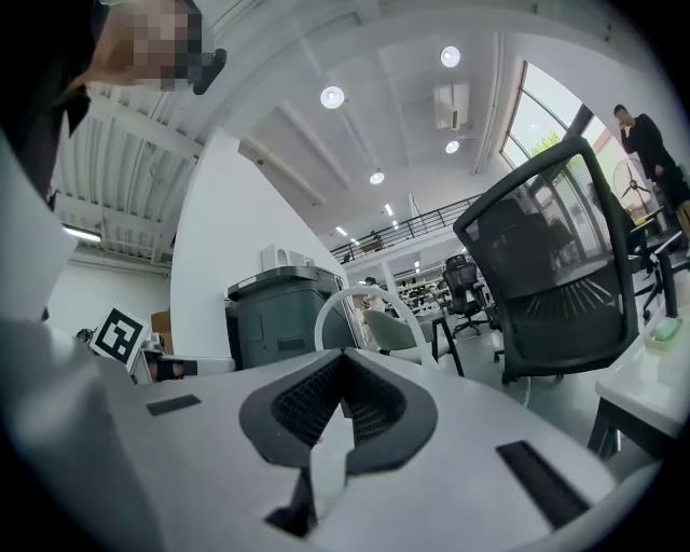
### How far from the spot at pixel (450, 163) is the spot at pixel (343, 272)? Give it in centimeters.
Roughly 547.8 cm.

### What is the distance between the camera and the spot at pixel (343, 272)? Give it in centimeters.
Around 463.1 cm.

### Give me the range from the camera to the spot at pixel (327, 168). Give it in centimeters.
Depth: 514.9 cm.

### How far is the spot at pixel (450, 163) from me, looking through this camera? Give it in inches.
It's about 181.3 in away.

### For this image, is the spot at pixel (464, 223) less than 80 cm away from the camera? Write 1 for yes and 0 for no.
1

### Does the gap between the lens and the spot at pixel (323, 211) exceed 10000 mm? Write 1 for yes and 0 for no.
0

